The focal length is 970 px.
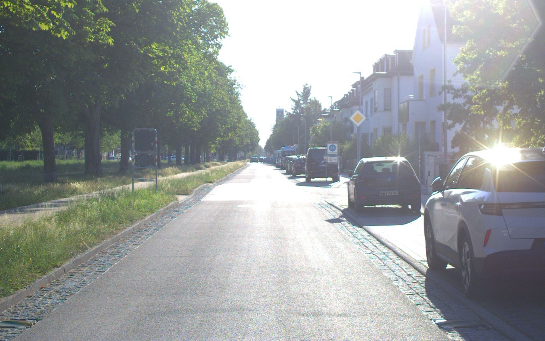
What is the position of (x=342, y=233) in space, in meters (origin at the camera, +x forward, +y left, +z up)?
(19.72, -1.46, -1.33)

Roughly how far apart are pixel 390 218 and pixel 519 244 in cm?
1402

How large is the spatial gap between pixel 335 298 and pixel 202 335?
2.56 meters

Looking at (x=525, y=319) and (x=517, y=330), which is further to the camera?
(x=525, y=319)

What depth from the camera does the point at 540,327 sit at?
906 cm

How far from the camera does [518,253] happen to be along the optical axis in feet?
32.7

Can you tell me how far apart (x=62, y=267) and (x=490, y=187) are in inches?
231

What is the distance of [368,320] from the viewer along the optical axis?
368 inches

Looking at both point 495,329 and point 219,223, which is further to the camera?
point 219,223

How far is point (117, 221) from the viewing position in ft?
66.2

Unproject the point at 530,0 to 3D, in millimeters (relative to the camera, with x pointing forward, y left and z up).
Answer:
(22895, -6110, 3897)

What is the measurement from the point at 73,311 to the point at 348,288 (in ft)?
11.3

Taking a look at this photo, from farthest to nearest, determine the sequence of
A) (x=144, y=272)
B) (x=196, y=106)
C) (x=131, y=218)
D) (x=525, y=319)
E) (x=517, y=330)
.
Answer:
(x=196, y=106) → (x=131, y=218) → (x=144, y=272) → (x=525, y=319) → (x=517, y=330)

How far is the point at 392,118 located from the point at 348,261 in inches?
2329

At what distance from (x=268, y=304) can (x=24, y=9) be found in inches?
784

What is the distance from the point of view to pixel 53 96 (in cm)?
3930

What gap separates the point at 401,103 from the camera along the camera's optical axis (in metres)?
72.4

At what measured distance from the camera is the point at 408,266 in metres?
14.4

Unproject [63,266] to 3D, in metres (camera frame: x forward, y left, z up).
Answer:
(13.09, 2.79, -1.32)

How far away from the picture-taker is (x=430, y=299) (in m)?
11.0

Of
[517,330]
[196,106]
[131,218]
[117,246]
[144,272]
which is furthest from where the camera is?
[196,106]

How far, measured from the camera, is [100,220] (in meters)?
18.1

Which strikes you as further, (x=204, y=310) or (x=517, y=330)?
(x=204, y=310)
